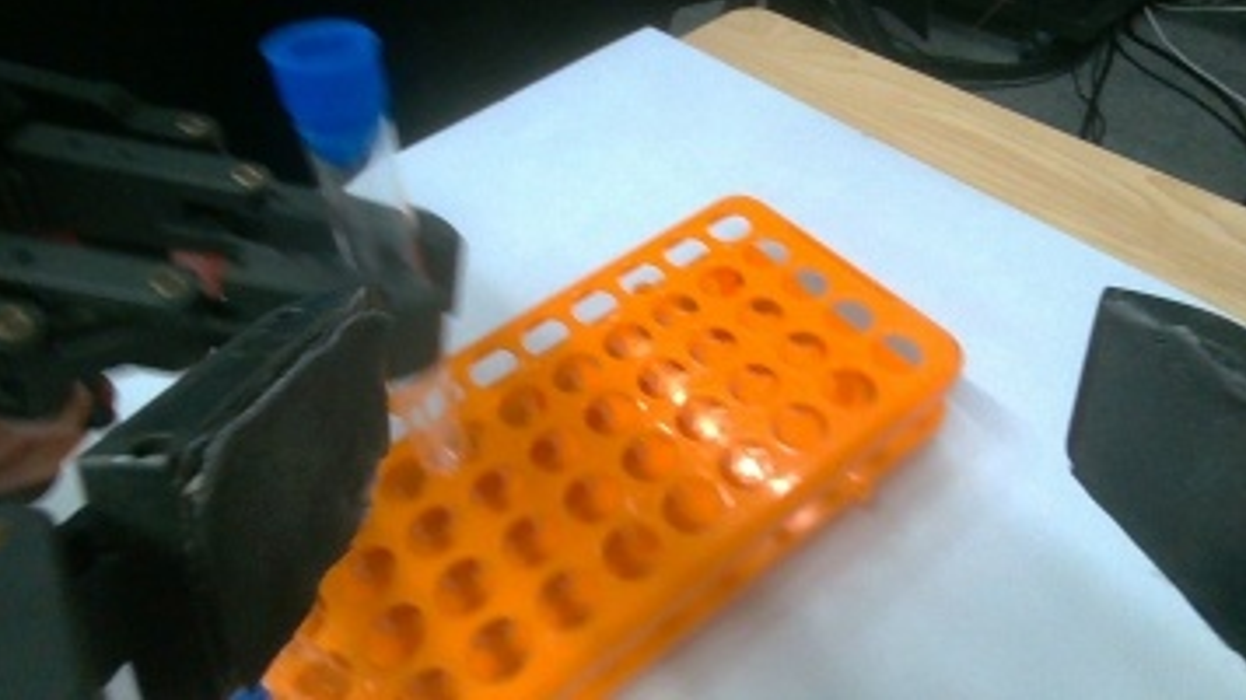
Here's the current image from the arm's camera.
From where the picture was taken, the blue cap near <323, 54> is about 4.6 inches away.
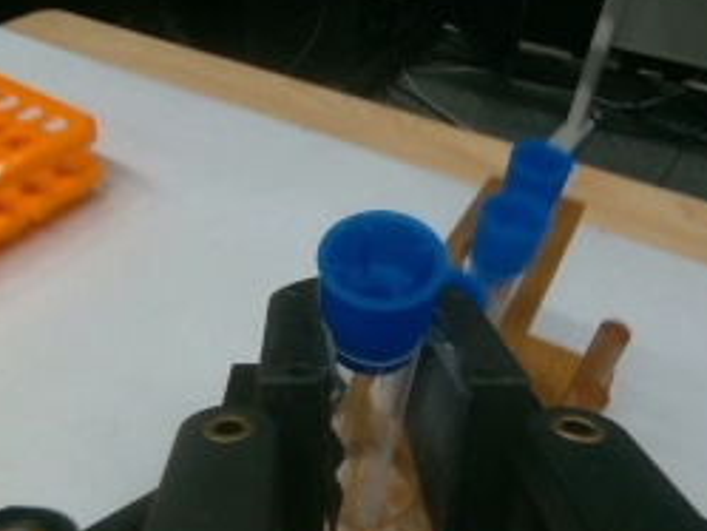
From where the picture was taken, the blue cap near <384, 265> is about 2.8 inches away.
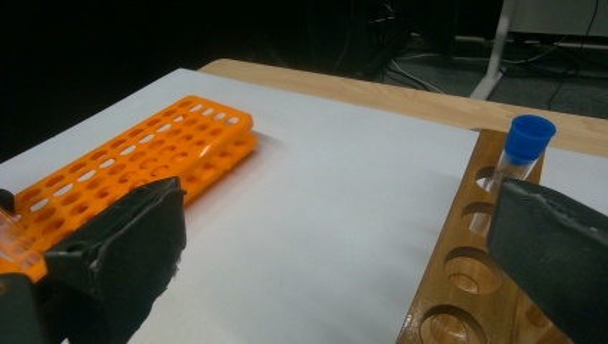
From where the picture was taken, the orange rack near <188, 144> is about 12.4 inches away.
